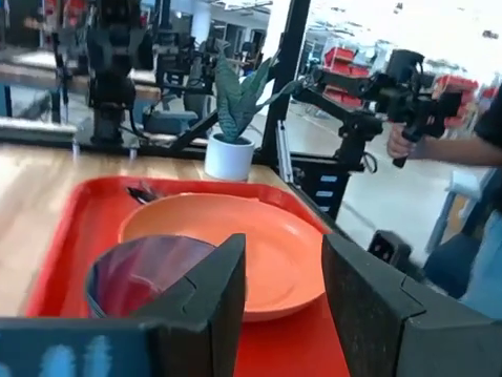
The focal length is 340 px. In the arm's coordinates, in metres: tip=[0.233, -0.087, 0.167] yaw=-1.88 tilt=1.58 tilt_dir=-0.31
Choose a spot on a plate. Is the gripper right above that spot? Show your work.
Plate: at (255, 246)
Going straight down, the gripper lands: below the image
Error right in the image ~ 0.020 m
Error up in the image ~ 0.312 m
Image right, in the arm's axes = (cos(yaw), sin(yaw)) = (cos(-1.88), sin(-1.88)) = (-0.304, -0.953)
Image up, in the arm's axes = (-sin(yaw), cos(yaw)) = (0.953, -0.304)
Move = error right * image right + error up * image up = 0.020 * (-0.304, -0.953) + 0.312 * (0.953, -0.304) = (0.291, -0.114) m
New position = tip + move = (0.233, -0.087) + (0.291, -0.114) = (0.524, -0.201) m
Length of the move = sqrt(0.291**2 + (-0.114)**2) = 0.313 m
Lined up (within 0.02 m)? 0.313 >= 0.02, so no
